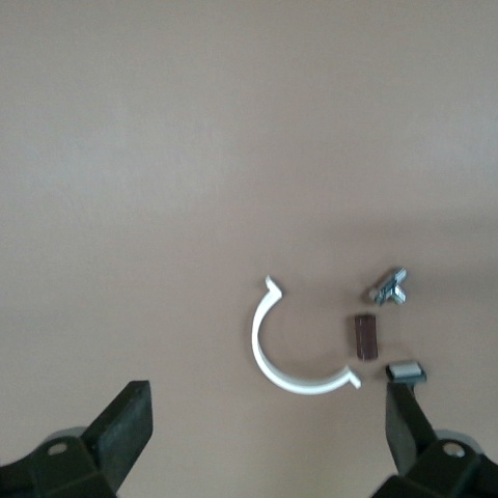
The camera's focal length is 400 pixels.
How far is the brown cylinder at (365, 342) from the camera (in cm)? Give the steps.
Actual size ≈ 6.5 cm
Opposite edges: (364, 315), (367, 360)
Apparent size = √((367 − 364)² + (360 − 315)²) = 45 px
Distance from the camera = focal length × actual size ÷ apparent size = 400 × 6.5 ÷ 45 = 57.8 cm
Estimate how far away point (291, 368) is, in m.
0.577
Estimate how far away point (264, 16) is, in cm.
50.4
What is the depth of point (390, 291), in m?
0.548
